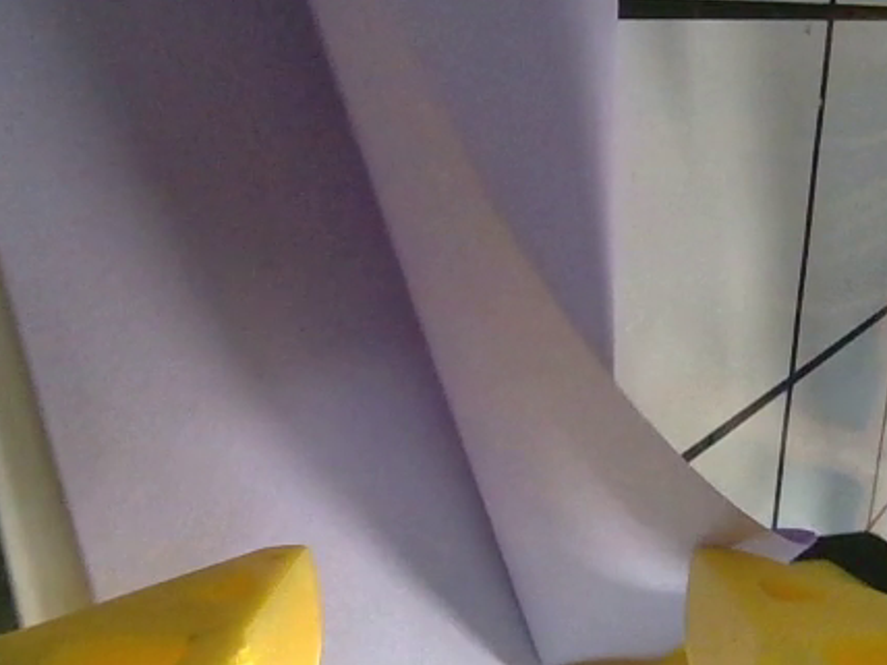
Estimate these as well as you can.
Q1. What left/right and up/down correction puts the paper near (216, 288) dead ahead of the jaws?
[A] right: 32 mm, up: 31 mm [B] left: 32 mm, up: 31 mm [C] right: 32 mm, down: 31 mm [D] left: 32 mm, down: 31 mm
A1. [B] left: 32 mm, up: 31 mm

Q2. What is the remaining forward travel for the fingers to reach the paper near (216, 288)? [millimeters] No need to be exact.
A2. 15 mm

